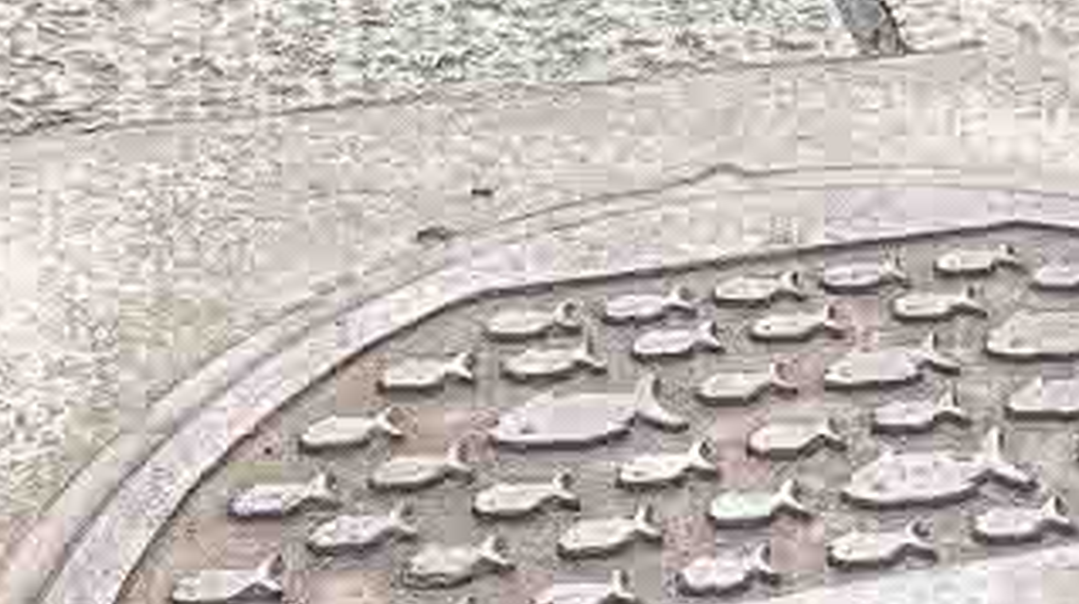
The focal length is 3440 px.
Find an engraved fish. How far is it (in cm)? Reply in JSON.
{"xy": [588, 419], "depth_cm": 149.5}
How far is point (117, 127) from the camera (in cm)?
174.6
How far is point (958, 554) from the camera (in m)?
1.439
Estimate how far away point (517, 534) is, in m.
1.444
